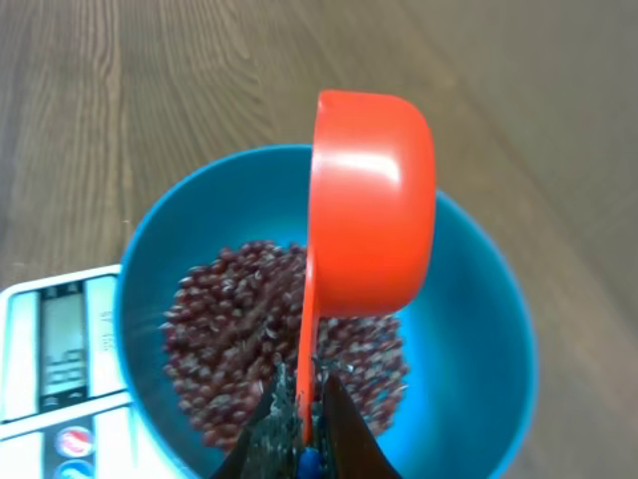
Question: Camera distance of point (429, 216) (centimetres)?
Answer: About 10.3 cm.

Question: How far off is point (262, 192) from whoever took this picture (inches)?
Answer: About 8.8 in.

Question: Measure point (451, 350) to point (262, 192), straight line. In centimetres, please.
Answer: About 12.5 cm.

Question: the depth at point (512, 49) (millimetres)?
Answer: About 444 mm.

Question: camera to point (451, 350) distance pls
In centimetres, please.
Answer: About 21.6 cm.

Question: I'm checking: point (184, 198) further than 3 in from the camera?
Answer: Yes.

